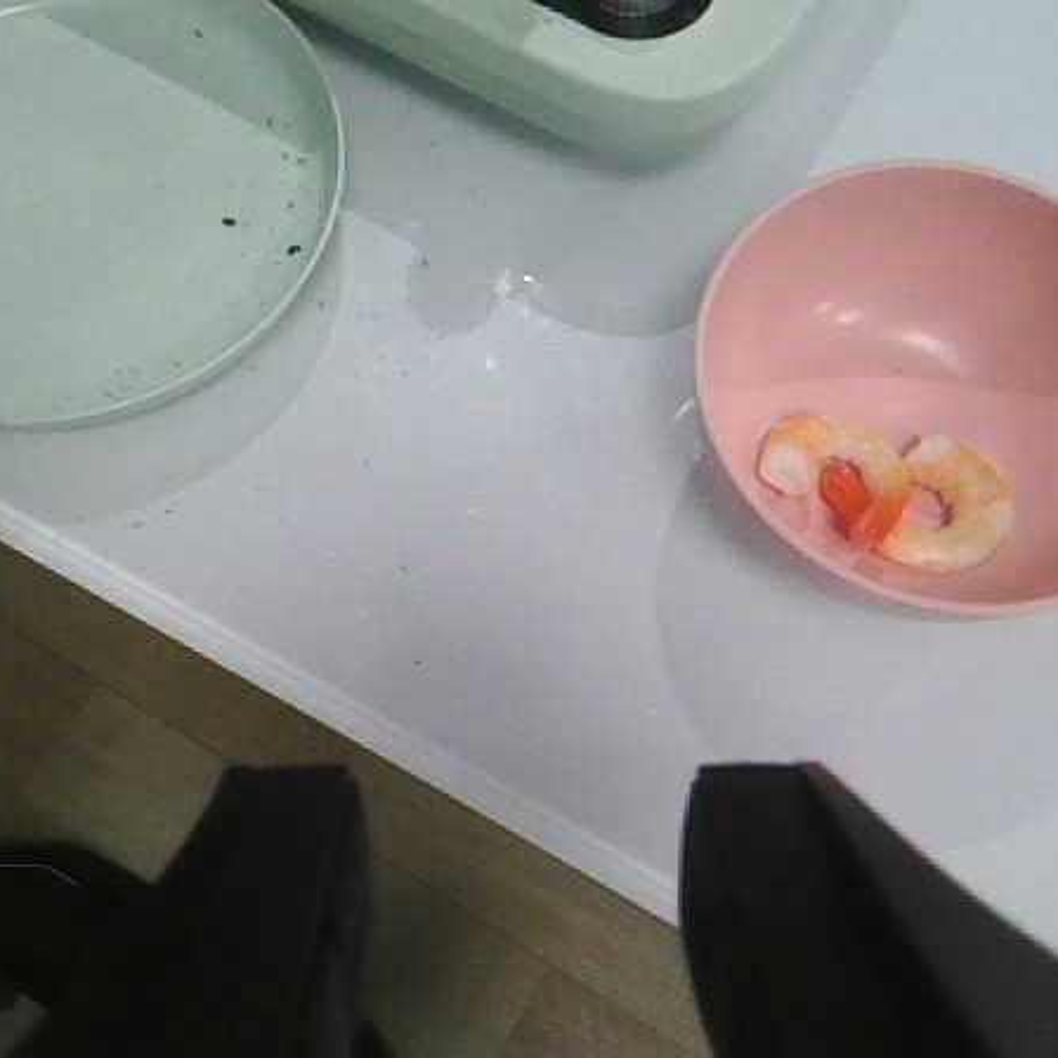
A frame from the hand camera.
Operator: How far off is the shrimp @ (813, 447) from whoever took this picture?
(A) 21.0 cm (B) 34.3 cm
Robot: (B) 34.3 cm
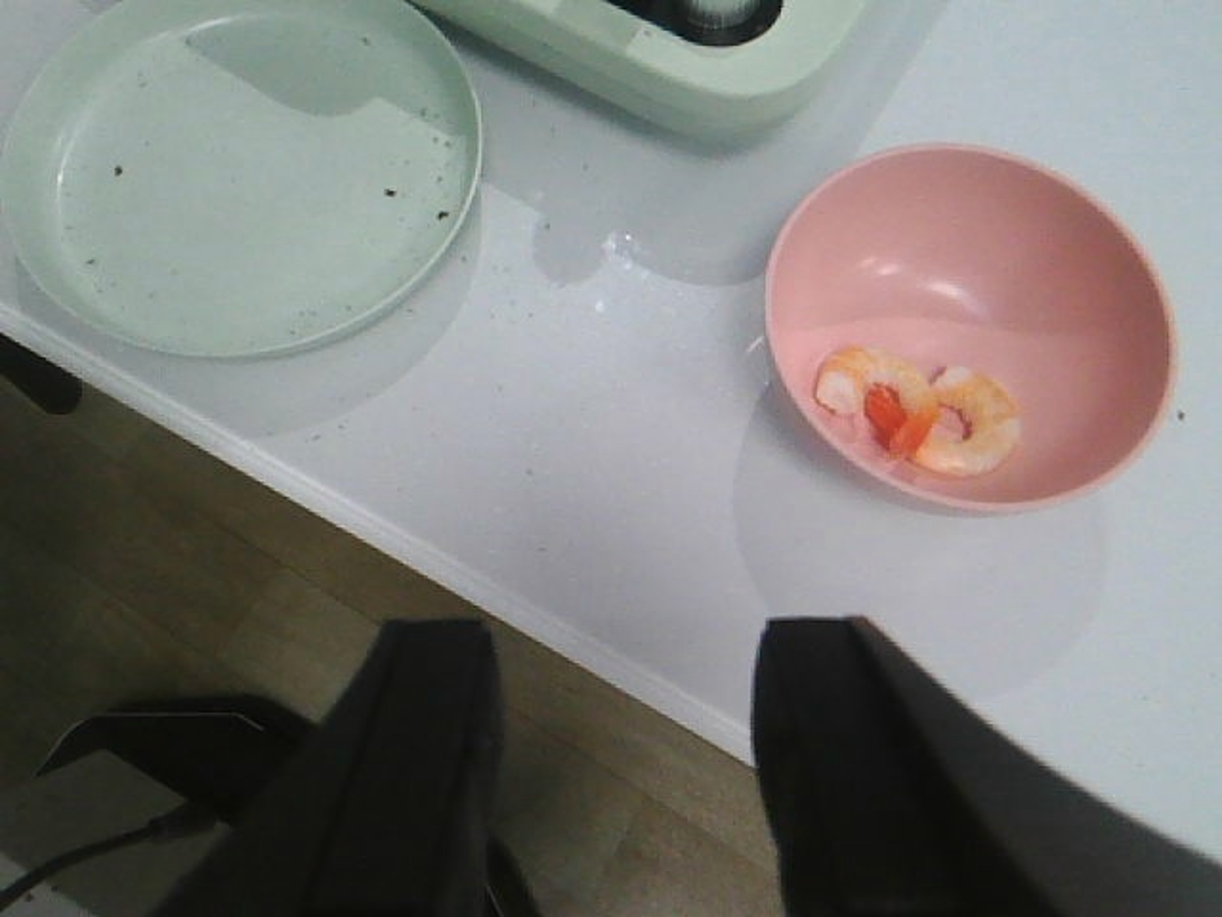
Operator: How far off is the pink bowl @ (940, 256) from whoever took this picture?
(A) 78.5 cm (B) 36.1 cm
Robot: (B) 36.1 cm
